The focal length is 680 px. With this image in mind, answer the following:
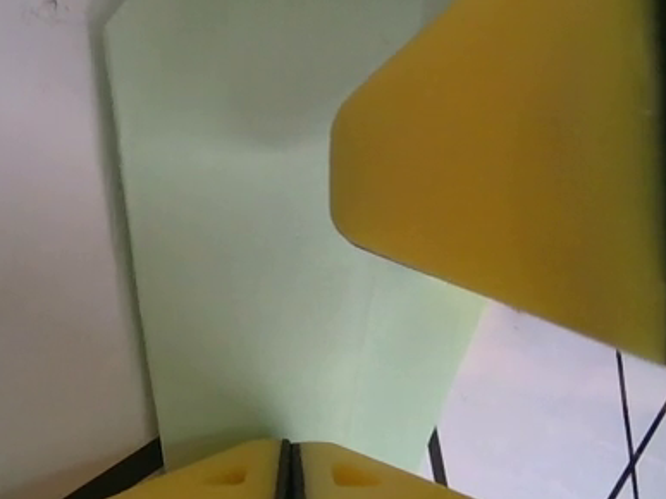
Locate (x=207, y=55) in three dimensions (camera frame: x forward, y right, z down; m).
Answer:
(0.093, -0.018, -0.027)

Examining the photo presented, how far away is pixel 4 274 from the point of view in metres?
0.073

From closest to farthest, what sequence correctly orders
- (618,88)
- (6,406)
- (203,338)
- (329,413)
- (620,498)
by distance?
1. (618,88)
2. (6,406)
3. (203,338)
4. (329,413)
5. (620,498)

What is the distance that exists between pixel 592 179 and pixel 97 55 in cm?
5.9

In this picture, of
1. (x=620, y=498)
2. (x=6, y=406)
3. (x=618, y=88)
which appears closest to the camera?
(x=618, y=88)

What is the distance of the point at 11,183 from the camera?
0.239ft

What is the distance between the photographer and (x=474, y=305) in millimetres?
150

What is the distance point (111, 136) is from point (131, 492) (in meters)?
0.042

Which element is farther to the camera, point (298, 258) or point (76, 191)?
point (298, 258)

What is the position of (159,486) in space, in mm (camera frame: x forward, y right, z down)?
(77, -20, 27)

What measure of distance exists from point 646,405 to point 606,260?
0.211 metres

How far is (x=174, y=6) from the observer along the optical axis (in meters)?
0.089

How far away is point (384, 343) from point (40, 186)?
7.0 centimetres

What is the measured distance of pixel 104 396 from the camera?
8.3 centimetres

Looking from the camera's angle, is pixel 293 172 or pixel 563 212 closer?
pixel 563 212

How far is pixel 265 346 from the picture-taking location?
0.103 metres

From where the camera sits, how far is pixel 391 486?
7.8cm

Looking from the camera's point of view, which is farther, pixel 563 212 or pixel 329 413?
pixel 329 413

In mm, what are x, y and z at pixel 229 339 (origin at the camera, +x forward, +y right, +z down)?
(97, -15, 13)

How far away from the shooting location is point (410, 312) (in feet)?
0.431

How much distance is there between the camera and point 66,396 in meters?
0.079

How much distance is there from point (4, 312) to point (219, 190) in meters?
0.034

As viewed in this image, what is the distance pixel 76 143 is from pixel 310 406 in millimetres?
57
